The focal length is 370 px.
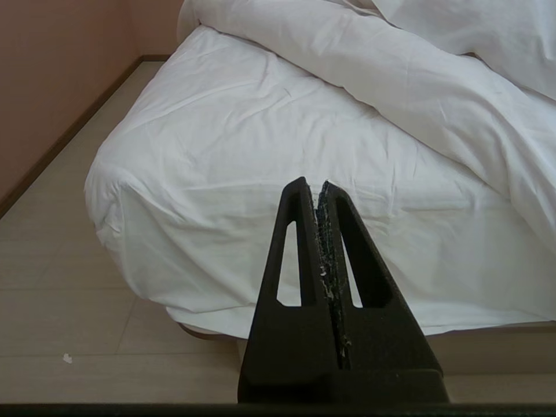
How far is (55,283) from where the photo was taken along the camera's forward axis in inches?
40.76

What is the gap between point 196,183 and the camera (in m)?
0.475

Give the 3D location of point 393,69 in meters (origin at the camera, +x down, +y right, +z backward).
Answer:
(-0.184, 0.153, -0.492)

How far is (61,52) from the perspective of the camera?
1619 mm

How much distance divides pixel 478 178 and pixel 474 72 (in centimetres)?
13.0

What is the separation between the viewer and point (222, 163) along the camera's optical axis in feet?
1.577

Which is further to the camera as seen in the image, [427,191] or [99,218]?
[99,218]

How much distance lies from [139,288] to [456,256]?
1.517 ft

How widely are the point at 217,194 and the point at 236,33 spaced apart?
520mm

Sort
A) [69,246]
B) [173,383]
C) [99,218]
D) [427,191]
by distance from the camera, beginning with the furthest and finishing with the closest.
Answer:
[69,246] > [173,383] > [99,218] > [427,191]

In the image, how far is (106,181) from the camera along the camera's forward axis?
0.480m

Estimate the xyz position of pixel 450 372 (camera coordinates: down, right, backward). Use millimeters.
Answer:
(353, 371, -789)

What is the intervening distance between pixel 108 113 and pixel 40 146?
1.475 ft

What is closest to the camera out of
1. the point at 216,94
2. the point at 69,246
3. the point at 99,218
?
the point at 99,218

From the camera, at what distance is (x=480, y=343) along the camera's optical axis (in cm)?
71.7

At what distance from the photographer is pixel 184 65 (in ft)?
2.403

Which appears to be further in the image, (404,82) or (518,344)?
(518,344)

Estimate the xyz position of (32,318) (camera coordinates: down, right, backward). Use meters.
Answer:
(0.278, -0.618, -0.952)

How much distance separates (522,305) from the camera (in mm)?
536

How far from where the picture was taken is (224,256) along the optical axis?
0.507 metres

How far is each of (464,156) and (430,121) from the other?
0.060 m

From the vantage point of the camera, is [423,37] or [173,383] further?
[173,383]

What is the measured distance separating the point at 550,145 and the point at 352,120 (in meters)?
0.236
